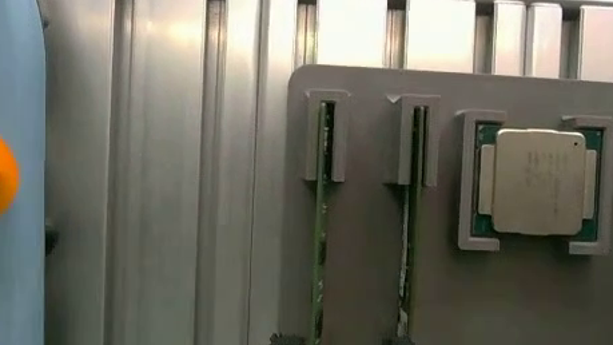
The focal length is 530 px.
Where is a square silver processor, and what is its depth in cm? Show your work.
Pixel: (538, 174)
Endpoints: (480, 180), (594, 184)
Apparent size = sqrt((594 - 480)**2 + (184 - 180)**2) = 114 px
Actual size ~ 4.9 cm
Depth = focal length * actual size / apparent size = 530 * 4.9 / 114 = 22.8 cm
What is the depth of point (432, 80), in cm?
22.8
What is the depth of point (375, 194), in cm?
22.7
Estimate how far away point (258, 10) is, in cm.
23.1
